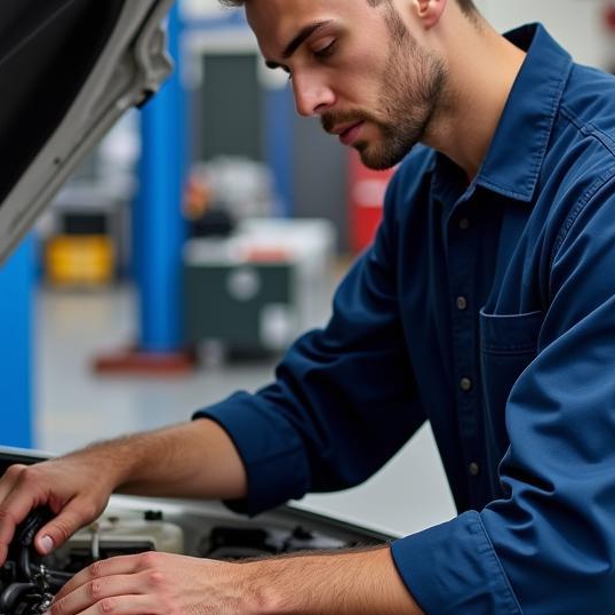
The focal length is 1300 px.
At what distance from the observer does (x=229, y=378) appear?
662 cm

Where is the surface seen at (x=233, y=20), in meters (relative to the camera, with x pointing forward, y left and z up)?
(7.40, 0.42, 1.65)

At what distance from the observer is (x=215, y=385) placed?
640 cm

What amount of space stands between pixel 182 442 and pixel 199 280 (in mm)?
5290

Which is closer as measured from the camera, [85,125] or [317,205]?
[85,125]

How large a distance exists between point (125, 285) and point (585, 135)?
403 inches

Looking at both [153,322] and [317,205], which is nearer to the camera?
[153,322]

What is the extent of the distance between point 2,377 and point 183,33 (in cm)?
306

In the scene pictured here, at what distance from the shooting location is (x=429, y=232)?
67.4 inches

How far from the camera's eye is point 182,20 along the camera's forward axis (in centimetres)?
677

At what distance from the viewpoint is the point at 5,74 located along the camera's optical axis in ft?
5.04

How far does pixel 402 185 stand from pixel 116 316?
7690 mm

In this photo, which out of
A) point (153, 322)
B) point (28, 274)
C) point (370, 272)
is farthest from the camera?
point (153, 322)

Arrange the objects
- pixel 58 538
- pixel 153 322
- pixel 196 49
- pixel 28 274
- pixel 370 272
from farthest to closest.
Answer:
pixel 196 49 > pixel 153 322 > pixel 28 274 > pixel 370 272 > pixel 58 538

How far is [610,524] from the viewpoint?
118cm

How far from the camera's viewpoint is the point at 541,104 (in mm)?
1508

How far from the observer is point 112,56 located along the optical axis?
1.67 metres

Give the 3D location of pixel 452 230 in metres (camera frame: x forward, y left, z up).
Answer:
(1.61, -0.18, 0.10)

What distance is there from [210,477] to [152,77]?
54 centimetres

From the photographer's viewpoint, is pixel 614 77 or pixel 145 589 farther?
pixel 614 77

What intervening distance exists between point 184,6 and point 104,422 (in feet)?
11.1

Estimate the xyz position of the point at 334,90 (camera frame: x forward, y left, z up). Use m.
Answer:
(1.51, -0.03, 0.25)

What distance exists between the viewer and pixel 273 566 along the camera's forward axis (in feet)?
4.21
